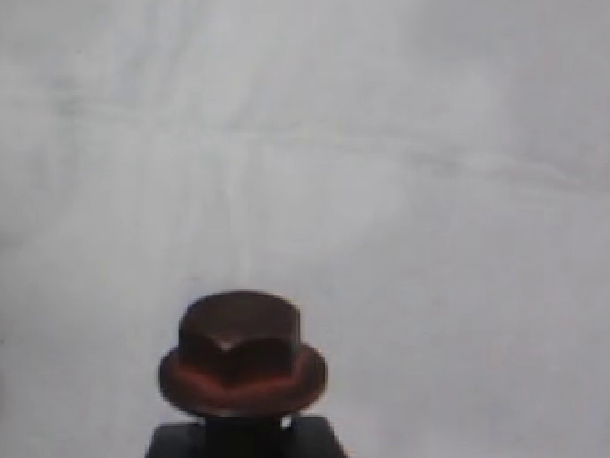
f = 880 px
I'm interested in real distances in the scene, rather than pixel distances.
How far from the spot at column 182, row 83 is the spot at column 562, row 97?
approximately 4.2 inches
How far does the camera sit from the spot at column 182, row 83?
approximately 9.7 inches
How far away from the viewer does the spot at column 499, row 185 sit?
approximately 9.9 inches
